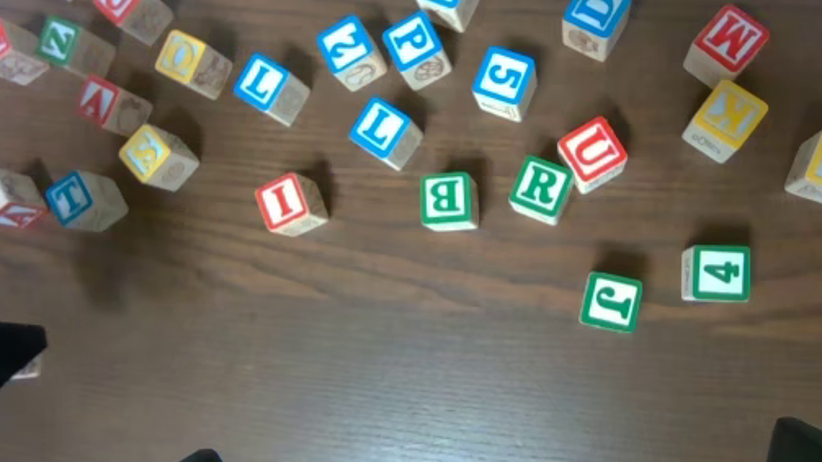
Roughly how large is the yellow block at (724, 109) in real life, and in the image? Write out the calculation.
Real size ≈ 3.0 cm
Endpoints: (708, 98), (754, 129)
Size in pixels = √((754 − 708)² + (129 − 98)²) = 55 px
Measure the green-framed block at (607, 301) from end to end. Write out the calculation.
Real size ≈ 3.1 cm
Endpoints: (585, 297), (640, 308)
Size in pixels = √((640 − 585)² + (308 − 297)²) = 56 px
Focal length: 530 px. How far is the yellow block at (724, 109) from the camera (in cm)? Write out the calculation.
Distance from the camera = focal length × real size / size in pixels = 530 × 3.0 / 55 = 28.9 cm
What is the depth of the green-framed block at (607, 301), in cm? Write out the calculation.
Distance from the camera = focal length × real size / size in pixels = 530 × 3.1 / 56 = 29.3 cm
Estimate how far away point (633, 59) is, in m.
0.332
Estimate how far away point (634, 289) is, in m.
0.297
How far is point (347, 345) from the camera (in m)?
0.357
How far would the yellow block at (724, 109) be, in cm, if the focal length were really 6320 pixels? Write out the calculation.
Distance from the camera = focal length × real size / size in pixels = 6320 × 3.0 / 55 = 344.7 cm
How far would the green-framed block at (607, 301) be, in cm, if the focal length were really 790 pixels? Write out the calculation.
Distance from the camera = focal length × real size / size in pixels = 790 × 3.1 / 56 = 43.7 cm
